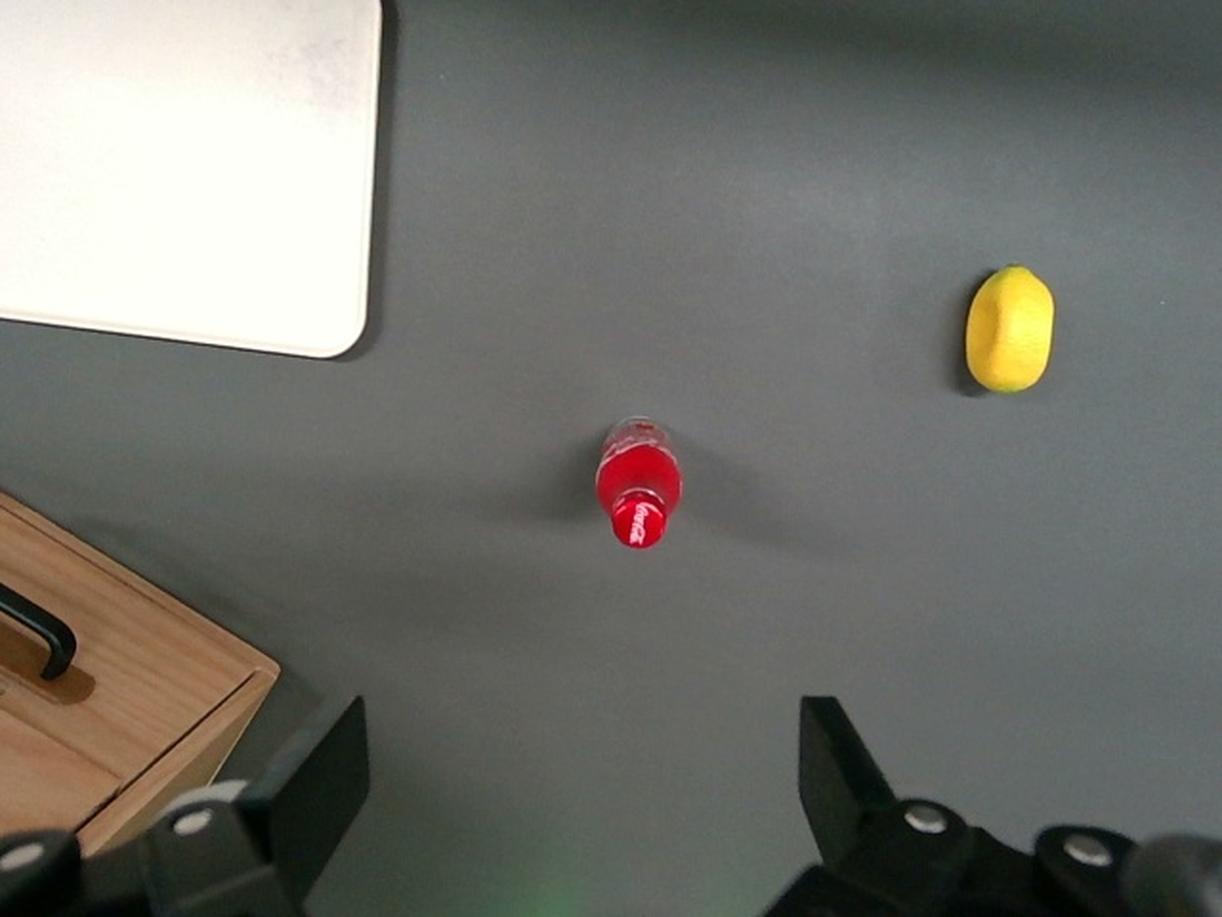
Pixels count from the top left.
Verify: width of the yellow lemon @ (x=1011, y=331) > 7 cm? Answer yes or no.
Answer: No
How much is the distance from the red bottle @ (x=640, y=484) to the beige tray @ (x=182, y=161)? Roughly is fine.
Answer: 41 cm
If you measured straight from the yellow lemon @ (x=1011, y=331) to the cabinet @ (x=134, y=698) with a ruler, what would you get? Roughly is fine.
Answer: 63 cm
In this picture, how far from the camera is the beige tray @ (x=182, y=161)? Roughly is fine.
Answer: 52 cm
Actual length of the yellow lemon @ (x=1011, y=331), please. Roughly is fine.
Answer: 8 cm
